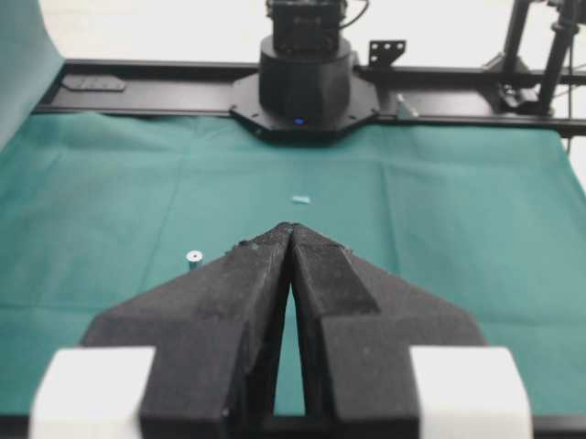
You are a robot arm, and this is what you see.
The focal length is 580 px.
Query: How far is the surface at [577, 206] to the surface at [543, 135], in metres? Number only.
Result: 0.157
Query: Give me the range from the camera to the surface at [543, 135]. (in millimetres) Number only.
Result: 765
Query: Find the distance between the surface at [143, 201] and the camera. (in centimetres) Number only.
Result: 63.5
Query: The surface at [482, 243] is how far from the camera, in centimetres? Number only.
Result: 58.9
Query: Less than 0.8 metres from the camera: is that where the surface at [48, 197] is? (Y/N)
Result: Y
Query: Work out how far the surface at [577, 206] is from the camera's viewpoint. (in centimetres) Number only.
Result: 64.2
